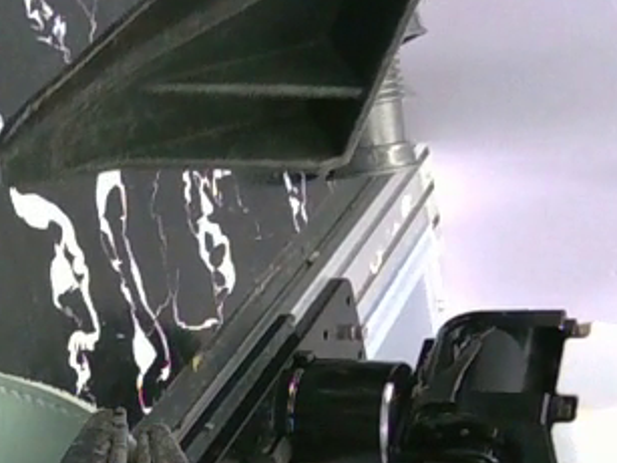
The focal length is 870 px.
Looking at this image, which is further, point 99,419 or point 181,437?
point 181,437

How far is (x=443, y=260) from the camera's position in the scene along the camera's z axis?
75.5 centimetres

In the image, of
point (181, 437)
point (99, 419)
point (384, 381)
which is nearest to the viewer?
point (99, 419)

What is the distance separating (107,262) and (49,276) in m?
0.036

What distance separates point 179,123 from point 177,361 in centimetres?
21.4

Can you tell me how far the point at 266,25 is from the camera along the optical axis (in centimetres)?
18.4

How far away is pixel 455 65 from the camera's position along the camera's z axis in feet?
2.214

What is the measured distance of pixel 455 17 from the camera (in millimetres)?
660

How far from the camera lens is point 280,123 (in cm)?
20.5

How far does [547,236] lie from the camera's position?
71.3 centimetres

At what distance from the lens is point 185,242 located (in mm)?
399

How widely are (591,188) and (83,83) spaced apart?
1.856 feet

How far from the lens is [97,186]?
0.340 m

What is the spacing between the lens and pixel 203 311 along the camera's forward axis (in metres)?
0.412

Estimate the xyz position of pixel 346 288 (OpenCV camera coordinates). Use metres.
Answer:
(0.022, 0.036, 0.554)

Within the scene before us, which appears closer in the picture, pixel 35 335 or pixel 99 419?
pixel 99 419

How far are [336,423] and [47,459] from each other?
30.7cm

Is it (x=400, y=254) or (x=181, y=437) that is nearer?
(x=181, y=437)

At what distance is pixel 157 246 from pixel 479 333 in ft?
0.539

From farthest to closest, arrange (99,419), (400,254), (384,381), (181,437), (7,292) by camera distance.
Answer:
1. (400,254)
2. (384,381)
3. (181,437)
4. (7,292)
5. (99,419)

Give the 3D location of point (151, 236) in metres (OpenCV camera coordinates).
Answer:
(-0.068, 0.002, 0.373)

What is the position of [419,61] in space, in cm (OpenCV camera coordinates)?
(7.7, -12.3, 68.3)

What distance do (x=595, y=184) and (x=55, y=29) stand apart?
46.8 centimetres
